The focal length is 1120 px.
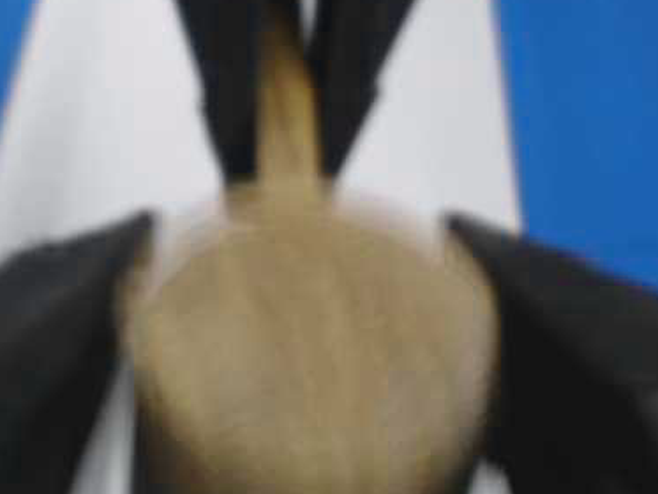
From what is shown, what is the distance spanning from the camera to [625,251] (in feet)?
1.336

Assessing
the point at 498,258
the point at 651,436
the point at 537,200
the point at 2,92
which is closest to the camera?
the point at 651,436

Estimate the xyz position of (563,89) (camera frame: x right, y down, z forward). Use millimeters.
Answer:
(96, -65, 464)

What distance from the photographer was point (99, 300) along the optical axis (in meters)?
0.134

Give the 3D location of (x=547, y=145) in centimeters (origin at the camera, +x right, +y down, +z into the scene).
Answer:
(8.6, -4.0, 44.5)

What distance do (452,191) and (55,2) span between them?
238 millimetres

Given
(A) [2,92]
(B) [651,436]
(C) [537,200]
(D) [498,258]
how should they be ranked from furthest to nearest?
(A) [2,92] > (C) [537,200] > (D) [498,258] > (B) [651,436]

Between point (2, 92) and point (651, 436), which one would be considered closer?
point (651, 436)

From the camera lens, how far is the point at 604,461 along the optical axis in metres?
0.100

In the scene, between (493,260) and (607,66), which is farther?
(607,66)

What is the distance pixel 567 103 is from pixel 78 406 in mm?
363

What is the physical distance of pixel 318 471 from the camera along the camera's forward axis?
10.4 cm

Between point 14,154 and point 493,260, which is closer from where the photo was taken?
point 493,260

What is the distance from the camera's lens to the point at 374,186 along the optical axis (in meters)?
0.440

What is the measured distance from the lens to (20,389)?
108 millimetres

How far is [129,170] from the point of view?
0.465 m

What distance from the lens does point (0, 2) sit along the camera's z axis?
55.5 centimetres

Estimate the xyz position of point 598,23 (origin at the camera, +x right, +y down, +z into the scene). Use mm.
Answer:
(117, -96, 486)

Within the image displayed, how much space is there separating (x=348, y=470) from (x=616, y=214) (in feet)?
1.093

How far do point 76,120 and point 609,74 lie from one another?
229mm

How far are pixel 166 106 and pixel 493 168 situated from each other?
0.147 meters

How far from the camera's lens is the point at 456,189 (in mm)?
434

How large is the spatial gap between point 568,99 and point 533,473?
36.1 cm
